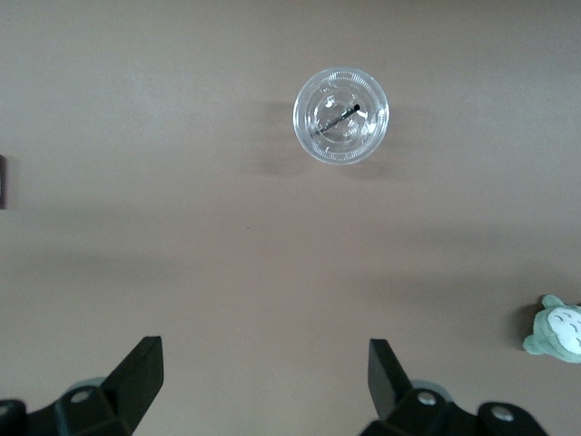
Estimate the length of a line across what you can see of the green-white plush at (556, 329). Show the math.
Physical size ≈ 7.8 cm
Edges: (551, 356), (563, 302)
Apparent size = √((563 - 551)² + (356 - 302)²) = 55 px
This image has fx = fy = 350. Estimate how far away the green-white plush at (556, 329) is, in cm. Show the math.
Depth = focal length · physical size / apparent size = 350 · 7.8 / 55 = 49.6 cm
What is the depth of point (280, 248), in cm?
54.1
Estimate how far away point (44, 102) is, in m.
0.52
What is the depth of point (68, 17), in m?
0.49
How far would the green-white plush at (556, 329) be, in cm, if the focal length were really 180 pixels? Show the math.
Depth = focal length · physical size / apparent size = 180 · 7.8 / 55 = 25.5 cm
